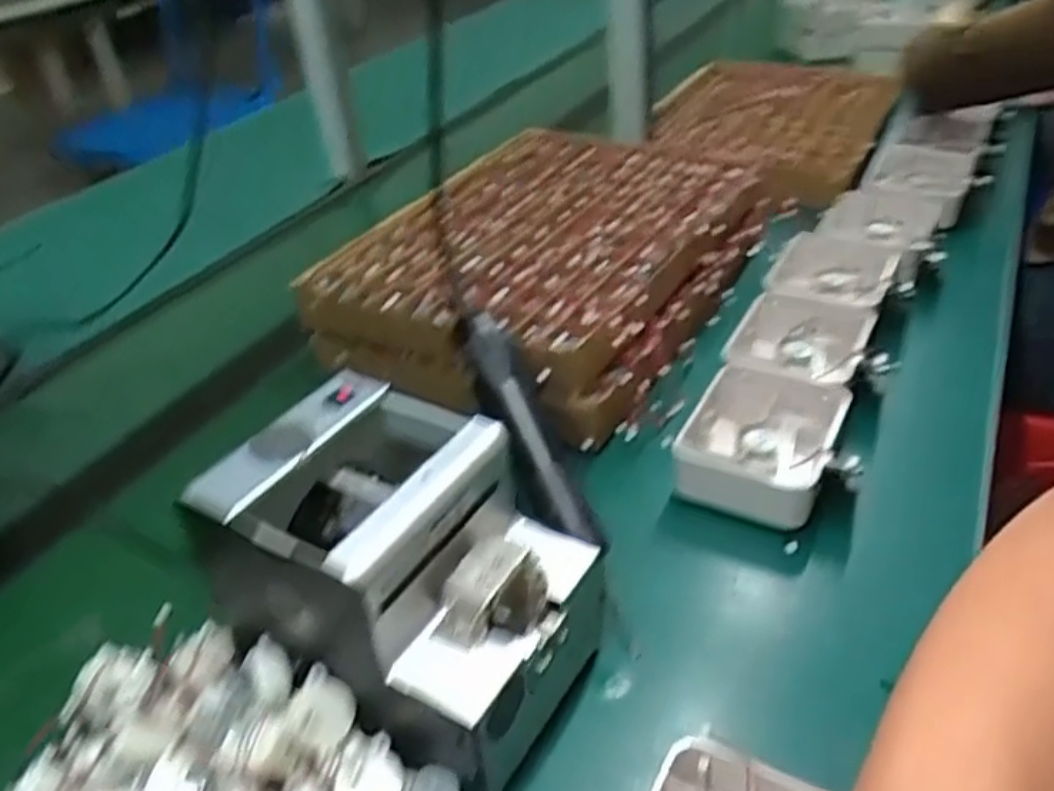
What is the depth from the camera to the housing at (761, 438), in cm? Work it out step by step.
Edge pixels: (778, 374), (732, 515)
Actual size across the view ~ 11.0 cm
Size in pixels = sqrt((778 - 732)**2 + (515 - 374)**2) = 148 px
Focal length ~ 860 px
Distance from the camera = focal length * actual size / size in pixels = 860 * 11.0 / 148 = 63.9 cm
